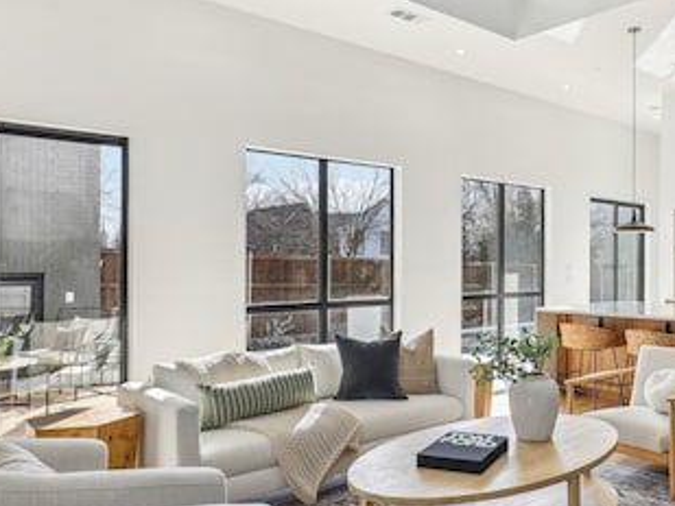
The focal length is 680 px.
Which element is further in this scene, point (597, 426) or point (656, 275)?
point (656, 275)

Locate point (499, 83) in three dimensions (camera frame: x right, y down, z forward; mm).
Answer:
(1822, -1905, 7423)

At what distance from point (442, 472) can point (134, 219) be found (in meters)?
3.41

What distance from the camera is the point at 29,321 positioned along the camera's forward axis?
5.13 m

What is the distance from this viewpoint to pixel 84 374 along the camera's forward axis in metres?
5.30

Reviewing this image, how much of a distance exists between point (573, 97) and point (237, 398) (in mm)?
5739

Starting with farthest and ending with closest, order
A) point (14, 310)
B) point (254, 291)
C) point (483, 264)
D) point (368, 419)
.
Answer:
point (483, 264) > point (254, 291) > point (14, 310) > point (368, 419)

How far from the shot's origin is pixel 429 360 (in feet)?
15.4

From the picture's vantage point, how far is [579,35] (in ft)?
18.8

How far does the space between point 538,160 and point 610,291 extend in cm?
256

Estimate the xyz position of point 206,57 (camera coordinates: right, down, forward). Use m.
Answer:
(-0.98, -1.54, 5.68)

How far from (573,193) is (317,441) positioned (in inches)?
231

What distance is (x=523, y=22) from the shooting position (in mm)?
5871

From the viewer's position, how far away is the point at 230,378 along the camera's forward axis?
4.18m

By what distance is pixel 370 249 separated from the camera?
677 cm

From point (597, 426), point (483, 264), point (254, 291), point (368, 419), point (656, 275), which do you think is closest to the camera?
point (597, 426)

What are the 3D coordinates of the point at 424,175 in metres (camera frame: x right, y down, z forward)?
(0.93, -0.80, 6.99)

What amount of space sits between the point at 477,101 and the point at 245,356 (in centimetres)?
433

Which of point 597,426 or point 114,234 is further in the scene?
point 114,234

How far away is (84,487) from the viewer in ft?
6.96

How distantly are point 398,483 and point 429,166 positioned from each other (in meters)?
4.74

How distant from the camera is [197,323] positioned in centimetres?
567

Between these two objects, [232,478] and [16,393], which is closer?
[232,478]
